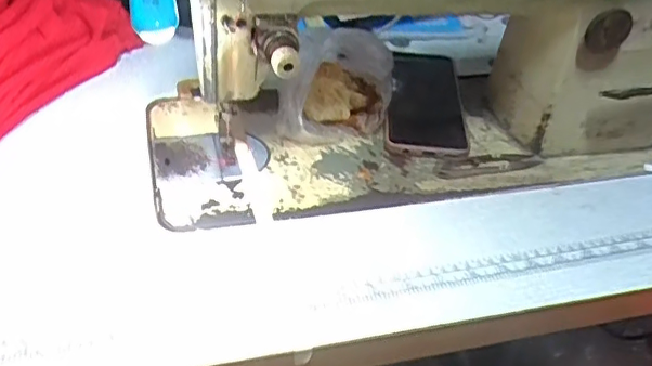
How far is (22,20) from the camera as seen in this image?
0.518m

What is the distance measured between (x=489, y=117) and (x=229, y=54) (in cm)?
26.9

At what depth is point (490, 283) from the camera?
0.449 metres

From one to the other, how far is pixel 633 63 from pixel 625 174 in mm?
103

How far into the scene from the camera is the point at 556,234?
0.488m

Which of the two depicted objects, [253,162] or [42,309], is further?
[253,162]

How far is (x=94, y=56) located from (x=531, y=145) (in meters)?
0.416

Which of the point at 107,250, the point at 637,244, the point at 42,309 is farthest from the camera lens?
the point at 637,244

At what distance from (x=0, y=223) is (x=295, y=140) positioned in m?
0.237

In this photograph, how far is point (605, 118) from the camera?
53.2cm

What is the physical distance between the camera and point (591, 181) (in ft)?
1.764

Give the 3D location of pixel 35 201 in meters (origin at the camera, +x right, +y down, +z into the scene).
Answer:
(-0.219, 0.014, 0.470)

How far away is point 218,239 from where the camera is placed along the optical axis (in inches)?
18.46

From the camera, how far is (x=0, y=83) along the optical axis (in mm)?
504

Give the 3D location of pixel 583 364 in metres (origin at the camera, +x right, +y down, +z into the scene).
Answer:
(0.406, 0.287, 0.985)

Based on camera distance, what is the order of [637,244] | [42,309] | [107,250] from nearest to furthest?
[42,309] < [107,250] < [637,244]

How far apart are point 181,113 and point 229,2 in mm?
183

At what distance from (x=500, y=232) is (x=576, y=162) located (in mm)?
125

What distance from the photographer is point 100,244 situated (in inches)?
17.86

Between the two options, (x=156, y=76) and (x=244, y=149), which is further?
(x=156, y=76)

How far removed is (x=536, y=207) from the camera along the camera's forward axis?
20.12 inches

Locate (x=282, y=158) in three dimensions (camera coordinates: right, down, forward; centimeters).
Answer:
(-3.7, -2.1, 53.0)

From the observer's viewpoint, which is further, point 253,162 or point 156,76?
point 156,76
